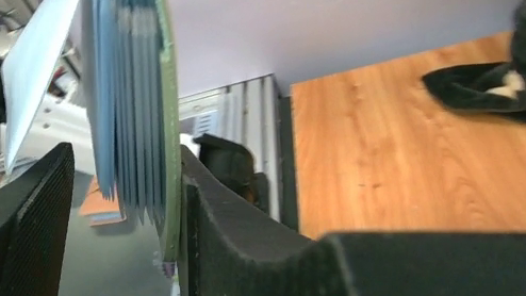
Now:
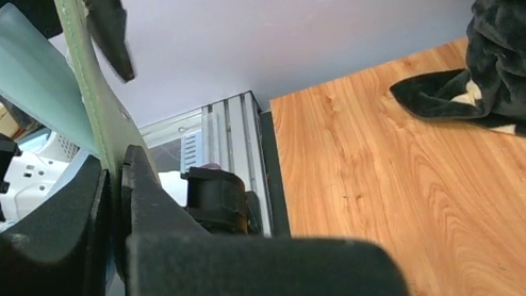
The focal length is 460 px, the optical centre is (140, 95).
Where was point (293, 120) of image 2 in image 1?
[313, 106]
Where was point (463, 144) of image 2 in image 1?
[497, 139]
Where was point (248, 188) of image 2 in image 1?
[259, 170]
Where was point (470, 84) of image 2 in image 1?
[510, 76]
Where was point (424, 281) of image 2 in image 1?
hidden
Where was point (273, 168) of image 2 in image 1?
[287, 153]
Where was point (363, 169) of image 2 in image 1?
[384, 159]
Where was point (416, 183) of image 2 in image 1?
[440, 176]
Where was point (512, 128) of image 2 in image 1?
out of view
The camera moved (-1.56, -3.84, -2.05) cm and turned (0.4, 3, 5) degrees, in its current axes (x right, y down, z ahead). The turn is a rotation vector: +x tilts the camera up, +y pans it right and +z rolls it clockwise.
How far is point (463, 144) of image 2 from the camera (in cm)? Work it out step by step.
Same point in image 1: (497, 139)
Lens distortion: small
With the camera's turn undone = (497, 139) rotated by (-0.4, -3, -5) degrees = (463, 111)
Parallax in y = 111 - 144 = -33 px
Pixels from centre = 111 - 95 = 16 px
Depth = (focal length × move down - pixels from centre × move ahead) / parallax = (460 × (-3.84) - 16 × (-2.05)) / (-33) = (-1766.4 - (-32.8)) / (-33) = -1733.6 / (-33) = 52.5 cm
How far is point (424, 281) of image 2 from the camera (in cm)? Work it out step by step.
Same point in image 1: hidden, so can't triangulate
Depth ≈ 44.9 cm
